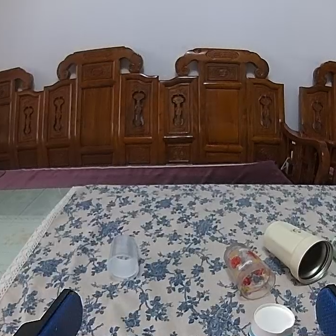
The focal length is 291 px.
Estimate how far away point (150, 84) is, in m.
1.504
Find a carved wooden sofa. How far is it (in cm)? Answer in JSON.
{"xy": [154, 132], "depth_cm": 155.7}
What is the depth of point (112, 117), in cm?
153.0
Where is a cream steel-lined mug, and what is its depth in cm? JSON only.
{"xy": [297, 250], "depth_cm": 49.8}
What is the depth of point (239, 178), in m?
1.376
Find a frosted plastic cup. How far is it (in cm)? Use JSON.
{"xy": [122, 257], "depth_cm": 50.3}
